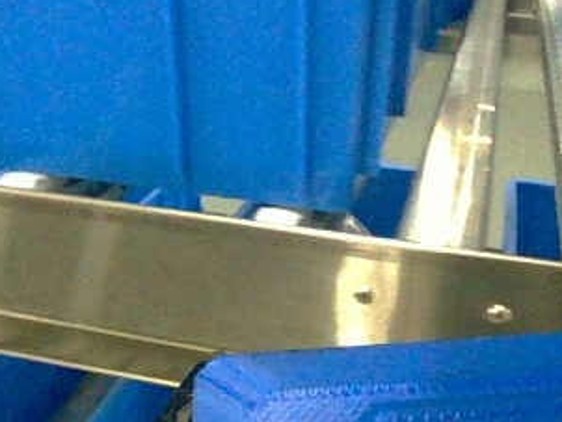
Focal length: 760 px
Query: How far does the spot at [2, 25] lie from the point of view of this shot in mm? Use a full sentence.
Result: Looking through the camera, the spot at [2, 25] is about 395 millimetres away.
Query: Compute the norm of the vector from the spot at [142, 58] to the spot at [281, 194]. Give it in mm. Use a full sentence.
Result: The 3D distance between the spot at [142, 58] and the spot at [281, 194] comes to 97 millimetres.
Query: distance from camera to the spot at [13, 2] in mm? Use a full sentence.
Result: The distance between the camera and the spot at [13, 2] comes out to 387 millimetres.
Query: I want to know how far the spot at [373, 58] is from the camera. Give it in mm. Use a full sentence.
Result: The estimated depth of the spot at [373, 58] from the camera is 364 millimetres.
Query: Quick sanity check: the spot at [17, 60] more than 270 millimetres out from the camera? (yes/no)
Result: yes
